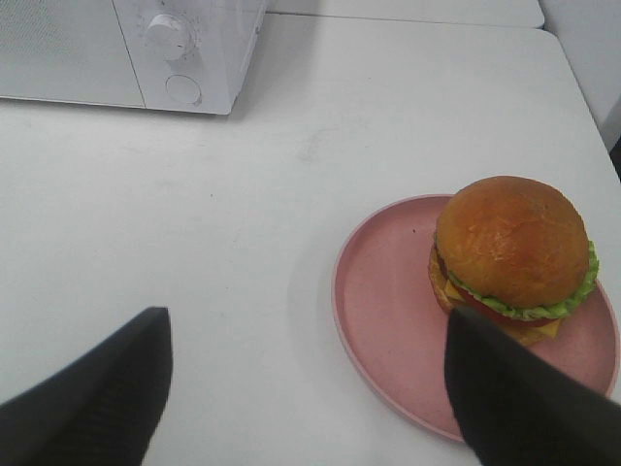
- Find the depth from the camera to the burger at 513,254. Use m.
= 0.305
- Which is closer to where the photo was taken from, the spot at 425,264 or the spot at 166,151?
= spot at 425,264
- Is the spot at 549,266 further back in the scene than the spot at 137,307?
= no
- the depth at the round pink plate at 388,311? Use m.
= 0.376
